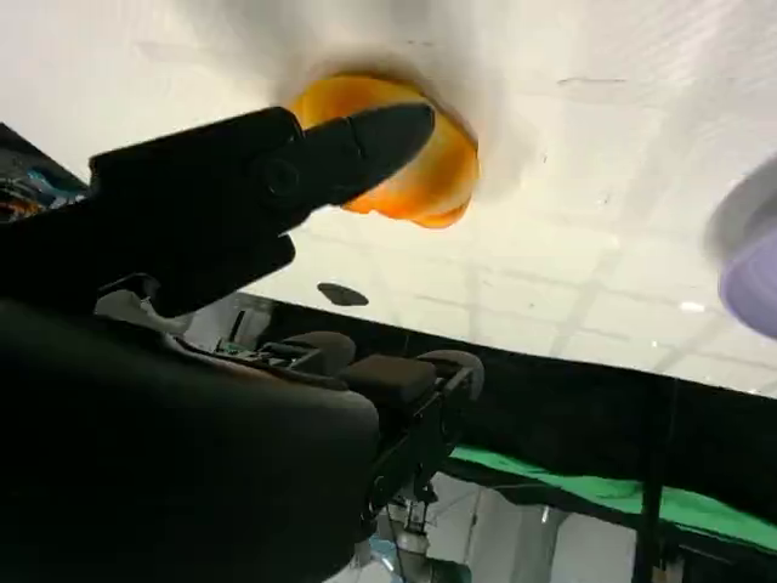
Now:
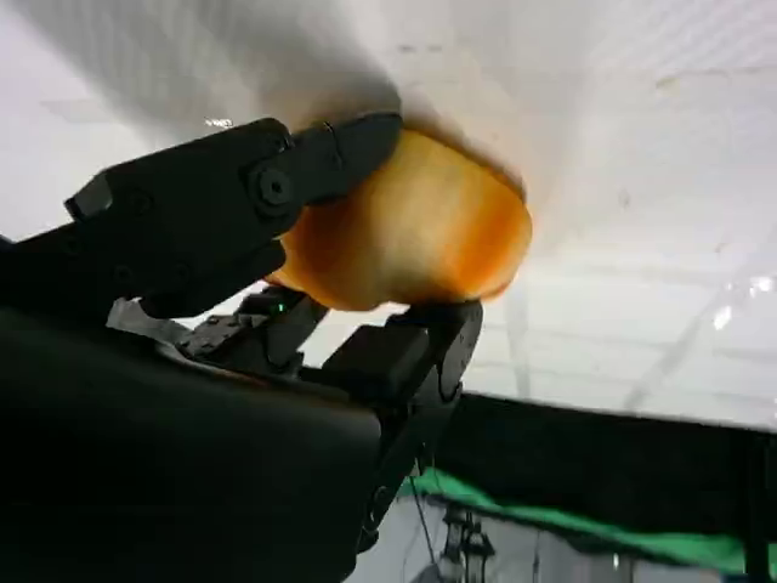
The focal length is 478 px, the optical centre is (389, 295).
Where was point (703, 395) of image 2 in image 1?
[611, 337]
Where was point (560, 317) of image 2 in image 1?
[502, 255]
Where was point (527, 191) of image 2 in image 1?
[480, 146]
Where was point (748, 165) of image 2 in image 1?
[617, 141]
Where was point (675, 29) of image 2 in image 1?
[566, 49]
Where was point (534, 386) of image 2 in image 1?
[483, 327]
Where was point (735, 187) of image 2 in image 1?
[611, 155]
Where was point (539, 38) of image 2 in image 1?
[489, 43]
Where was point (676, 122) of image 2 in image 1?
[572, 106]
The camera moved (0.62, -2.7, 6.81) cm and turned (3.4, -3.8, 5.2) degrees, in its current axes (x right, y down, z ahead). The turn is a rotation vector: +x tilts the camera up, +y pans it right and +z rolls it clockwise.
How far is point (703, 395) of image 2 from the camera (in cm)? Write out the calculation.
In image 1: (611, 337)
Lens distortion: small
Corrected for the turn = (611, 337) rotated by (-3.4, 3.8, -5.2) degrees = (657, 345)
Parallax in y = 345 - 395 = -50 px
Pixels from centre = 345 - 295 = 50 px
Depth = (focal length × move down - pixels from centre × move ahead) / parallax = (478 × (-2.7) - 50 × 6.81) / (-50) = (-1290.6 - 340.5) / (-50) = -1631.1 / (-50) = 32.6 cm
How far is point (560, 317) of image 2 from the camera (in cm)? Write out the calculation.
In image 1: (502, 255)
Lens distortion: small
Corrected for the turn = (502, 255) rotated by (-3.4, 3.8, -5.2) degrees = (533, 271)
Parallax in y = 271 - 317 = -46 px
Pixels from centre = 271 - 295 = -24 px
Depth = (focal length × move down - pixels from centre × move ahead) / parallax = (478 × (-2.7) - (-24) × 6.81) / (-46) = (-1290.6 - (-163.44)) / (-46) = -1127.16 / (-46) = 24.5 cm
